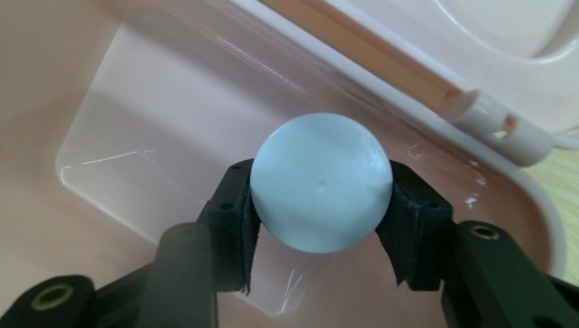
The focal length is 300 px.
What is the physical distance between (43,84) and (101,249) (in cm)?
10.6

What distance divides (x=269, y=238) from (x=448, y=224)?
0.492 feet

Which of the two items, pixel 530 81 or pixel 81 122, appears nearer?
pixel 530 81

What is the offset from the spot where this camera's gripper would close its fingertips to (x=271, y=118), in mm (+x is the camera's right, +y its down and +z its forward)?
(-20, -36, 81)

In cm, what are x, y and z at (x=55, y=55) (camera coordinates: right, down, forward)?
(-13.6, -6.3, 17.2)

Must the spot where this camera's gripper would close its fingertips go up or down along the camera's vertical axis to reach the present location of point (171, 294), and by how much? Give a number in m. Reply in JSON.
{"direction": "down", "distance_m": 0.016}

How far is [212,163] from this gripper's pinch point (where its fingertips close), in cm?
10.8

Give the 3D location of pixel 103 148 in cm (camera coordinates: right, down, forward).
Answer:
(-13.0, -1.1, 20.6)

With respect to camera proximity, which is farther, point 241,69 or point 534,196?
point 241,69

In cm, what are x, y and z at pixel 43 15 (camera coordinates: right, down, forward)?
(-12.9, -7.8, 15.5)

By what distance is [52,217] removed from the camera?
0.607 ft

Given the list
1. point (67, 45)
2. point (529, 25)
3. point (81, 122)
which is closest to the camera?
point (529, 25)

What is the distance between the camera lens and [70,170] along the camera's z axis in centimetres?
21.0

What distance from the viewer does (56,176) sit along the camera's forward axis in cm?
20.9

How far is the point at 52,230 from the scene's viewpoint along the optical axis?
0.177m

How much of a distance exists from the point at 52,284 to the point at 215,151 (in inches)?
5.85

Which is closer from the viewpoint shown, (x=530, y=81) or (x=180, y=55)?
(x=530, y=81)

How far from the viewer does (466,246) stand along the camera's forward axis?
0.207ft

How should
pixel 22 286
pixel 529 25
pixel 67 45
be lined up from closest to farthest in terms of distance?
pixel 529 25
pixel 22 286
pixel 67 45

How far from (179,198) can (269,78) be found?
0.340ft

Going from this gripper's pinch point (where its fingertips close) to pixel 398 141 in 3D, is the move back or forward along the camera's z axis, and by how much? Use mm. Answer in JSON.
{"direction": "forward", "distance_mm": 73}

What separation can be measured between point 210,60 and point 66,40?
0.083 meters

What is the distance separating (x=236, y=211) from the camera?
7.3cm

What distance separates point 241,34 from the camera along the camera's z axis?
0.185 metres

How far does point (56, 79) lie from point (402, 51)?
204 millimetres

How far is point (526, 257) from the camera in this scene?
60mm

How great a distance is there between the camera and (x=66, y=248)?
0.172 meters
